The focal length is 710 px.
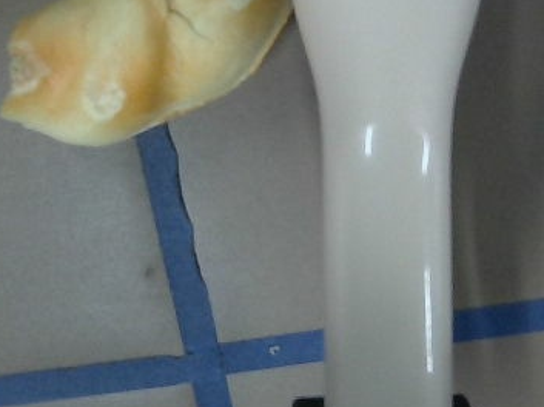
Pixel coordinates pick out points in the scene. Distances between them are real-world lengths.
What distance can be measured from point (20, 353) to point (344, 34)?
0.137 metres

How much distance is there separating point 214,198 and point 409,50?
0.081 m

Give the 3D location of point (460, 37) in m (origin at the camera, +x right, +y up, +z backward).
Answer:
(0.034, 0.030, -0.126)

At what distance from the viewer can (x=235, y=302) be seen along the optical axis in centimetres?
19.8

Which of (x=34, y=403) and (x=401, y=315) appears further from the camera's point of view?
(x=34, y=403)

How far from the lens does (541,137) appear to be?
0.177 metres

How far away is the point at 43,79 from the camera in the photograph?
160mm

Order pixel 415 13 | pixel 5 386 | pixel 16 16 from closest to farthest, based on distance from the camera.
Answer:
pixel 415 13
pixel 16 16
pixel 5 386

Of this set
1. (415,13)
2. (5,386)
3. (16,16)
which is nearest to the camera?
(415,13)

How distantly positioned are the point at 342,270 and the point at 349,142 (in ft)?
0.076

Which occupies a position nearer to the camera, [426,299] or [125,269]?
[426,299]

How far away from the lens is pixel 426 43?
123mm

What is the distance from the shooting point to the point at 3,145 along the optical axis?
189 millimetres

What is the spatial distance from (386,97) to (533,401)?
12.1 centimetres

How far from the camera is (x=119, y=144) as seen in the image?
18.6 cm

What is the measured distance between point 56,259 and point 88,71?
6.3 centimetres

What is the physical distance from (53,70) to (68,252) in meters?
0.057

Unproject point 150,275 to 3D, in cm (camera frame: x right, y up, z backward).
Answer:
(-3.3, -1.9, -19.7)

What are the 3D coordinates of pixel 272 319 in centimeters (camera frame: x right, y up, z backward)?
(0.0, -3.2, -19.9)

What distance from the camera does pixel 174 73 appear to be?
157 millimetres

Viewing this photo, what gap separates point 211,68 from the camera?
0.157 m

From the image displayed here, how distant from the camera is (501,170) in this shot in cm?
18.1

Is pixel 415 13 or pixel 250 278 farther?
pixel 250 278
